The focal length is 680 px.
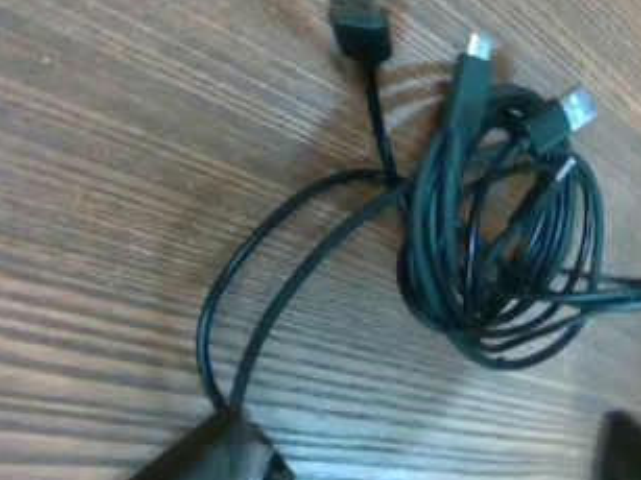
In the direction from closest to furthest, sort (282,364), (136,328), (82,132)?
1. (82,132)
2. (136,328)
3. (282,364)

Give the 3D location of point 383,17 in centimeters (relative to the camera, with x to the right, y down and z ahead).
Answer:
(1.8, -6.2, 18.7)

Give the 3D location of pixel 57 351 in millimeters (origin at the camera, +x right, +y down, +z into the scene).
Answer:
(-68, 29, 194)

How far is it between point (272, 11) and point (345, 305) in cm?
9.9

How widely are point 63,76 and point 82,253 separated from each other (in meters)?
0.046

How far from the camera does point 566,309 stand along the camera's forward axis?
28.8cm

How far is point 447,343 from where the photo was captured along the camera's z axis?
26.2 centimetres

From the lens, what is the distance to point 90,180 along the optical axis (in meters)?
0.183

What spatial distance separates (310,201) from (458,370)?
10.3 cm

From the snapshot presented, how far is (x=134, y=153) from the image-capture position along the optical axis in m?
0.185

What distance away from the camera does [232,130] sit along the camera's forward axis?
0.640 feet

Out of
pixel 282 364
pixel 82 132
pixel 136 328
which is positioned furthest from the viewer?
pixel 282 364

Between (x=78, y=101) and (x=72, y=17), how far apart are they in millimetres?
20

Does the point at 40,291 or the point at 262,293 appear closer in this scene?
the point at 40,291

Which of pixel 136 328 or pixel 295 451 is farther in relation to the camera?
pixel 295 451

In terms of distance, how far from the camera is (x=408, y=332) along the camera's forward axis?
0.250 meters

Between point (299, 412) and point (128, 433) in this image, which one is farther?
point (299, 412)

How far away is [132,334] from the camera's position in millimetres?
202

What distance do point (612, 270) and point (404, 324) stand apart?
11.6 centimetres

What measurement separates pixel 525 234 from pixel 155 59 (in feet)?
0.475

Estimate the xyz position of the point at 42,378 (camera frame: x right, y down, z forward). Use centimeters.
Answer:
(-7.2, 3.6, 19.5)

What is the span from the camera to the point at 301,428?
0.793 feet

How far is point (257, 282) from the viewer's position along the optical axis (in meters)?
0.215
